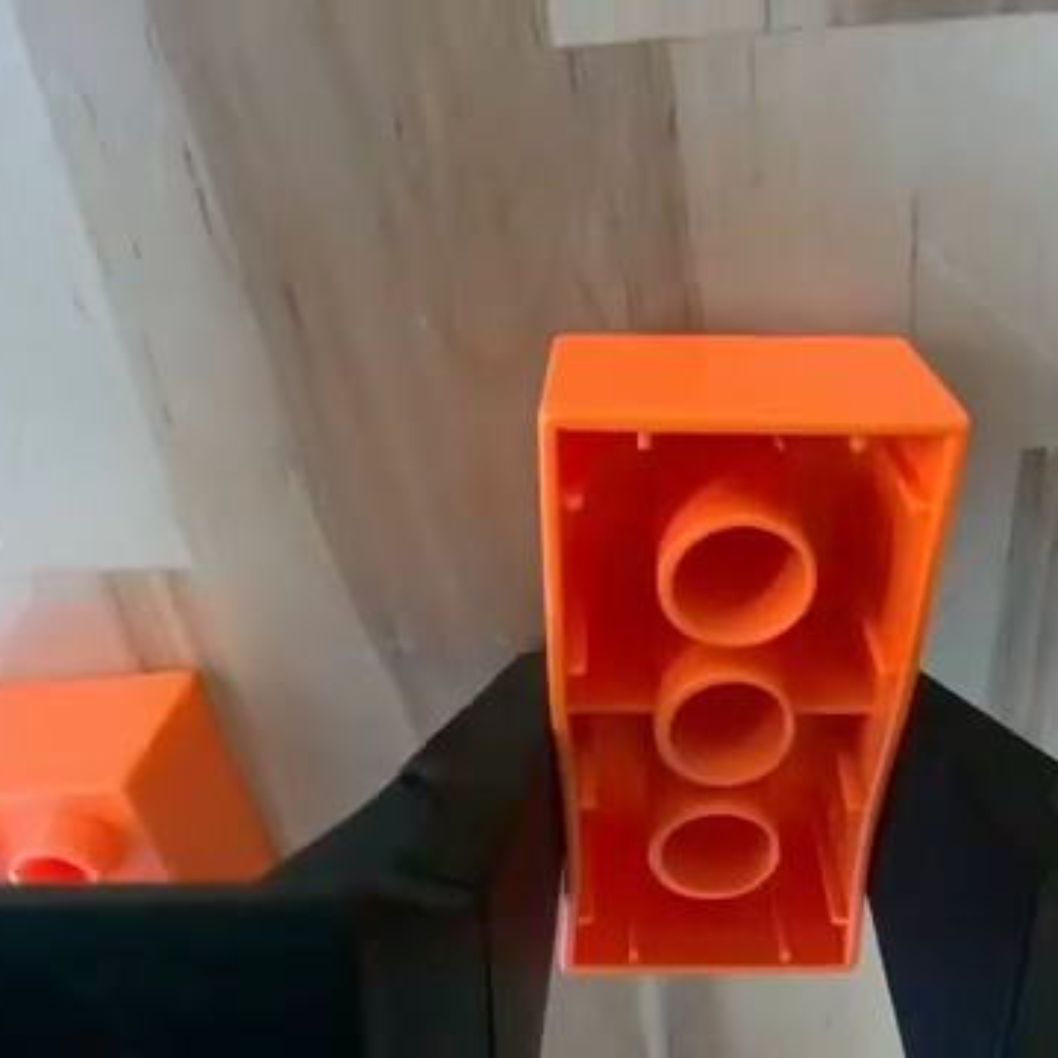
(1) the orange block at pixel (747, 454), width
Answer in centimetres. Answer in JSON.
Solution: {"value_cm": 3.0}
